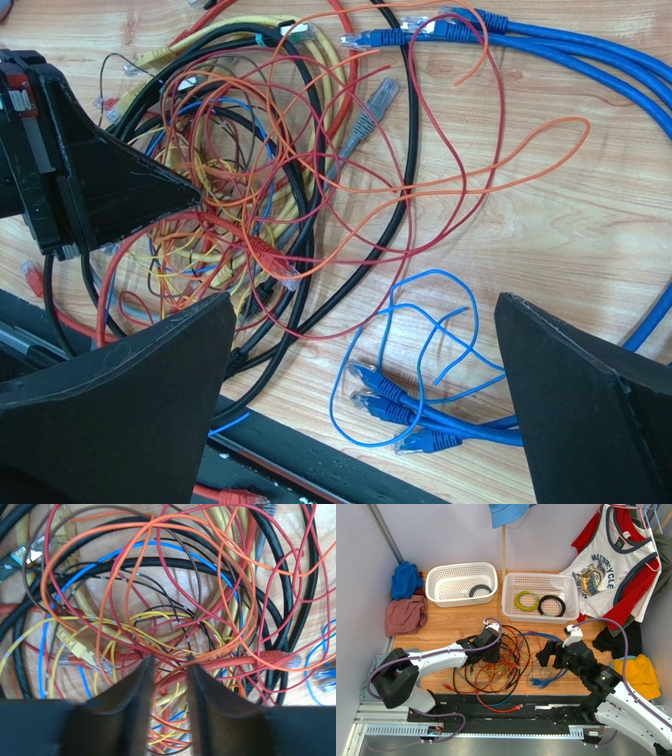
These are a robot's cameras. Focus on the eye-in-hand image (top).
[request] The point at column 24, row 135 — depth?
[reply] 8.7 inches
[request] What's the spatial distance between the point at column 37, row 119 and the point at column 485, row 402?
[reply] 10.9 inches
[request] Looking at this photo, what's the depth of the point at column 485, row 402?
[reply] 10.2 inches
[request] Would you say the point at column 495, row 379 is behind the point at column 45, row 338, depth-wise, from the camera's view? Answer yes or no.
[reply] no
[request] From the camera, how far is the point at column 0, row 133?
[reply] 8.5 inches
